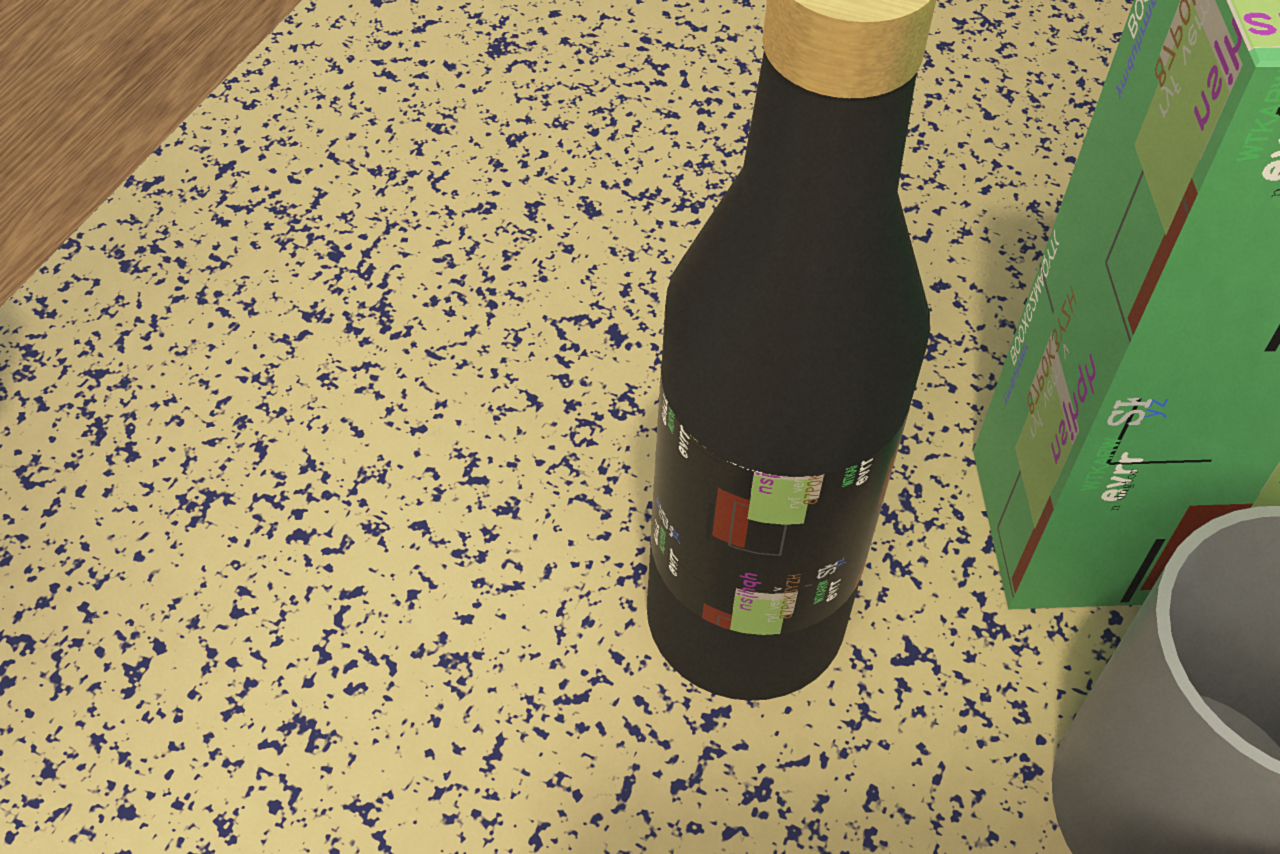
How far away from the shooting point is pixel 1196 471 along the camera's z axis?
398mm

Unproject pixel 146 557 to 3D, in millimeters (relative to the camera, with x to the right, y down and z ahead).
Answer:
(-150, 40, 458)

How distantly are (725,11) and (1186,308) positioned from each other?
321 millimetres

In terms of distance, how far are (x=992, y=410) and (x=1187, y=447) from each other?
84mm

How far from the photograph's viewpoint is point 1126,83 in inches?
13.78

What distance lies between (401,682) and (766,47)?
0.765ft

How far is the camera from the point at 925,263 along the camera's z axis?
53.7 centimetres

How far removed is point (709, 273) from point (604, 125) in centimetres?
26.9

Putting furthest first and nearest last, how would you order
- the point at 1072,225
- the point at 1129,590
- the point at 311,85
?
the point at 311,85
the point at 1129,590
the point at 1072,225

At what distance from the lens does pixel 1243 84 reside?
0.954ft

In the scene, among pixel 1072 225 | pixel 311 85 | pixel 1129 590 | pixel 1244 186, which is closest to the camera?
pixel 1244 186

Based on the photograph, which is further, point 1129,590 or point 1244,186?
point 1129,590

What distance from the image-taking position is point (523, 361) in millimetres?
507

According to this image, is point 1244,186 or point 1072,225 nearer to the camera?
point 1244,186

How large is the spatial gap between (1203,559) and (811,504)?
0.101 metres

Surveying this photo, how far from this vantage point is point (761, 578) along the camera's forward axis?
1.246 ft

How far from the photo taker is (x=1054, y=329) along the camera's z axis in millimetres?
405

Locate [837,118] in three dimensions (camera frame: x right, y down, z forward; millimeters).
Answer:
(36, -56, 276)

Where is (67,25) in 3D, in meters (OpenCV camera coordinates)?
(-0.757, -0.531, 1.997)

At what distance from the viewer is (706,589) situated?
1.290ft

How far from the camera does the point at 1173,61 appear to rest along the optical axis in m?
0.323
